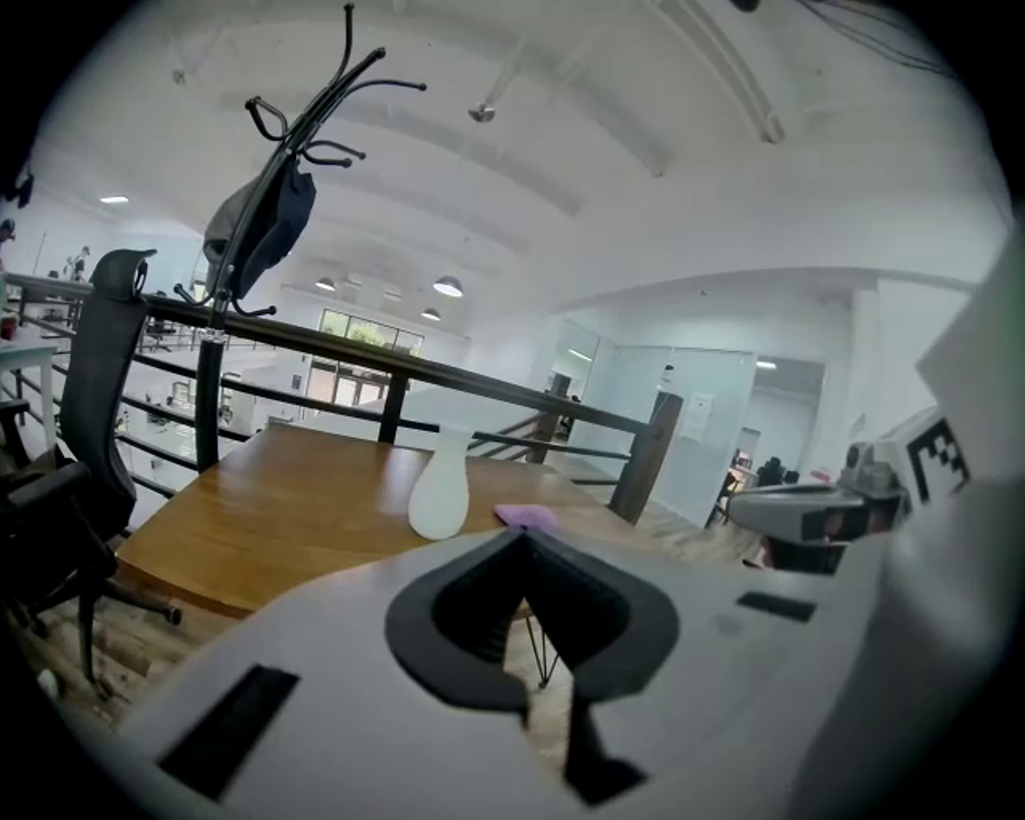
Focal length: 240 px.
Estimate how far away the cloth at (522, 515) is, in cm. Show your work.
Real size ≈ 13.7 cm
Endpoints: (495, 511), (555, 520)
Size in the image = √((555 − 495)² + (520 − 511)²) = 61 px
Distance from the camera = focal length × real size ÷ size in the image = 240 × 13.7 ÷ 61 = 53.9 cm
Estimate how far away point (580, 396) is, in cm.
447.5
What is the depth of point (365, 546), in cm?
30.5
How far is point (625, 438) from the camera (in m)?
3.838
